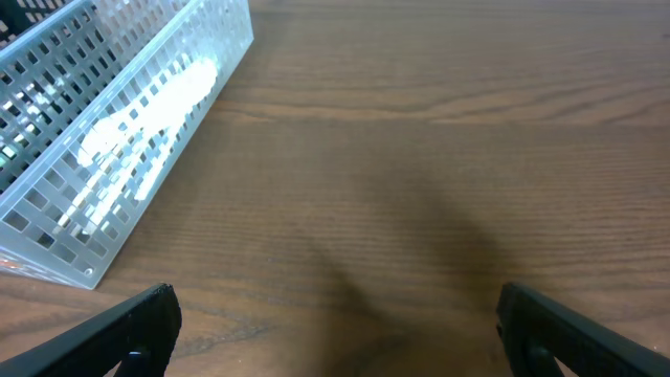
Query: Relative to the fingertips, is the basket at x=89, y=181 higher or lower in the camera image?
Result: In the camera image, the basket at x=89, y=181 appears higher than the fingertips.
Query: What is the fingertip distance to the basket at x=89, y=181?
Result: The basket at x=89, y=181 is located 18.8 cm from the end effector's fingertips.
